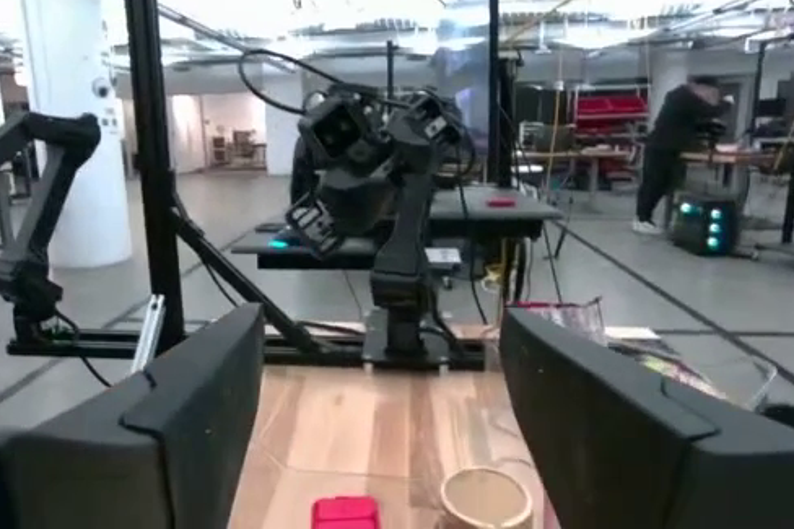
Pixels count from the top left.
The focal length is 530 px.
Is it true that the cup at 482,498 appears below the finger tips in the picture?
yes

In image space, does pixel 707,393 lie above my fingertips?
no

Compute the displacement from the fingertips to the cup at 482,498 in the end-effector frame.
0.085 m to the right, 0.223 m down, 0.165 m forward

